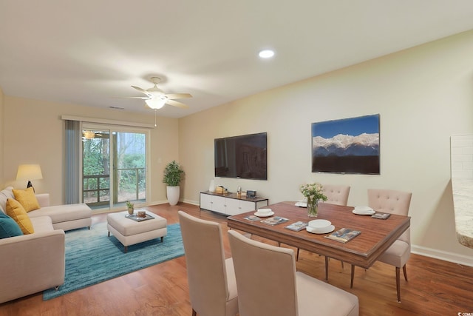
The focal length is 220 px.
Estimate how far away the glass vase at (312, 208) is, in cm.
202.3
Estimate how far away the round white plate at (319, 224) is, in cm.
167.8
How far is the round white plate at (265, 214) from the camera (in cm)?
204.5
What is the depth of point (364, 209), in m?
2.151
